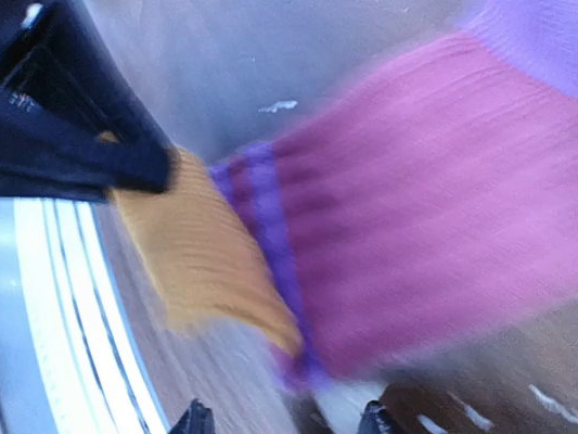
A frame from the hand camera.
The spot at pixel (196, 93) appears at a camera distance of 16 cm.
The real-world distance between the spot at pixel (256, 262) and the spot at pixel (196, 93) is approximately 9 cm.
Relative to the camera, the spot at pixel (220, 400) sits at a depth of 13 cm.
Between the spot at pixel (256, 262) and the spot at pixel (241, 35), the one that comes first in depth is the spot at pixel (256, 262).
